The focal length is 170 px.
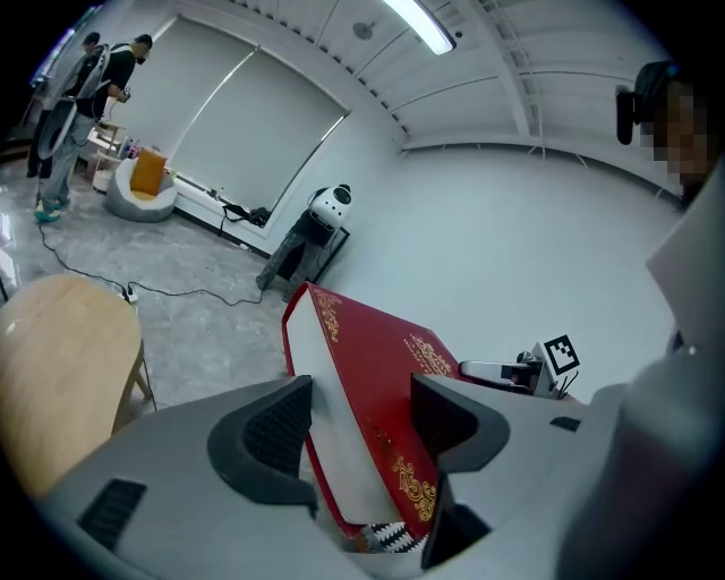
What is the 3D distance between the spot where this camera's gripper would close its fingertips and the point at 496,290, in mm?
1174

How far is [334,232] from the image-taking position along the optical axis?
169.7cm

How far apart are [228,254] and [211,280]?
0.692m

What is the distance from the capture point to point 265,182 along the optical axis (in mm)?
1973

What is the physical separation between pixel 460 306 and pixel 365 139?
2624 millimetres

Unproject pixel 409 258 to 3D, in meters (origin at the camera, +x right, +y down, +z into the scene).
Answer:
(0.442, -0.322, 1.530)

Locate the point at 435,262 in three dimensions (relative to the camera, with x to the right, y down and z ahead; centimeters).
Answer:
(60.4, -25.7, 132.2)

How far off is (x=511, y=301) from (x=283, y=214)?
2.676 meters

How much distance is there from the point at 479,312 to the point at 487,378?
0.954m

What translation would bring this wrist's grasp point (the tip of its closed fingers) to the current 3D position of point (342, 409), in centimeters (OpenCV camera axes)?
(-1.7, 0.2, -3.7)

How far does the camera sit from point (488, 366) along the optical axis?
0.660 ft

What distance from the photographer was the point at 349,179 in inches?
89.48

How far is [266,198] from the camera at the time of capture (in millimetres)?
2093

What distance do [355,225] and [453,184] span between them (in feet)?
4.790

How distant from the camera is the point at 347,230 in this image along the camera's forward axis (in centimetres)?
249.2

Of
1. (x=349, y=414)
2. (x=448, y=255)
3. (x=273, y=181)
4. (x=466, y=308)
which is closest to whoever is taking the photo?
(x=349, y=414)

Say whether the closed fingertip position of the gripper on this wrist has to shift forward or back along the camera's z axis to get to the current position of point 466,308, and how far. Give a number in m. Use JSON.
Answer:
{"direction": "forward", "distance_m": 0.921}

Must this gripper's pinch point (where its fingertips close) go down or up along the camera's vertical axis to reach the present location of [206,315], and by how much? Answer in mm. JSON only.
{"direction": "down", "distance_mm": 100}

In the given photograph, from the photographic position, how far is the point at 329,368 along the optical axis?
8.6cm

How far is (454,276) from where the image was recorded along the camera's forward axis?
3.814 ft

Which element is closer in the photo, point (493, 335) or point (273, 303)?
point (493, 335)

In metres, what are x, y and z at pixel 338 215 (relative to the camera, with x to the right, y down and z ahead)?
(-0.201, -0.667, 1.378)

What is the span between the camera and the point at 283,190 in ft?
7.016

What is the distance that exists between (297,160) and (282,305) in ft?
6.699

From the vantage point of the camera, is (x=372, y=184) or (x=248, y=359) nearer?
(x=248, y=359)

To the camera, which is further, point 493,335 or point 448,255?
point 448,255

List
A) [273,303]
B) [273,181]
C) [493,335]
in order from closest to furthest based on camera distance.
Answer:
[493,335] < [273,303] < [273,181]
